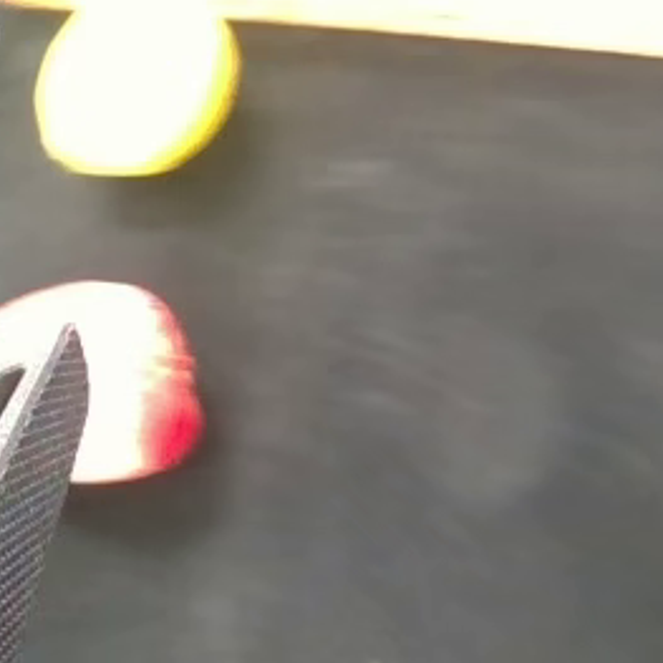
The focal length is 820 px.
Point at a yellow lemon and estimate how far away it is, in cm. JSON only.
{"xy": [139, 64], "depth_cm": 33.8}
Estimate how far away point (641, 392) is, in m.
0.310
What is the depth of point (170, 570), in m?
0.297
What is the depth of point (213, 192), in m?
0.367
